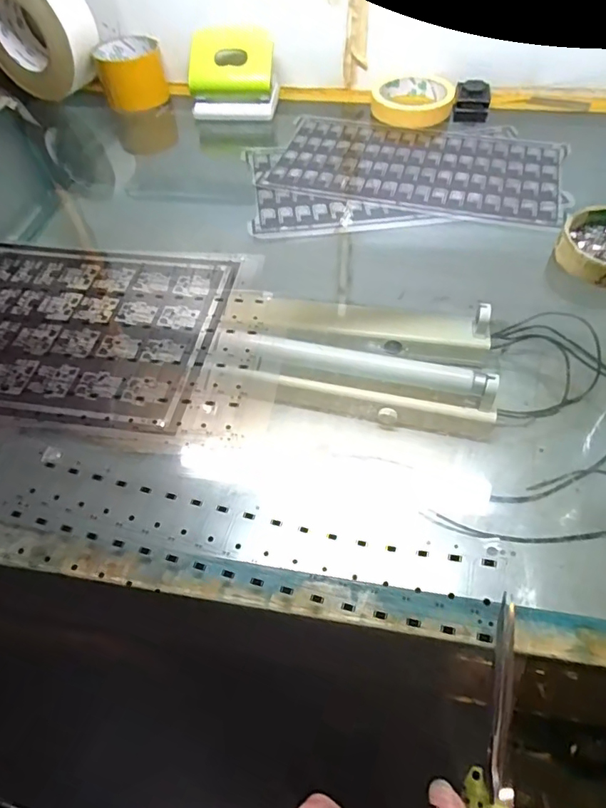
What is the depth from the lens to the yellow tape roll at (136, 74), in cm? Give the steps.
Edge pixels: (123, 36), (142, 112)
Real size across the line of sight ≈ 9.8 cm
Size in the image = √((142 - 123)² + (112 - 36)²) = 78 px
Focal length ≈ 490 px
Depth = focal length × real size / size in the image = 490 × 9.8 / 78 = 61.6 cm
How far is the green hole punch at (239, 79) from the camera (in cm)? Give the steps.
Edge pixels: (233, 26), (233, 122)
Real size across the line of sight ≈ 11.3 cm
Size in the image = 122 - 26 = 96 px
Depth = focal length × real size / size in the image = 490 × 11.3 / 96 = 57.7 cm
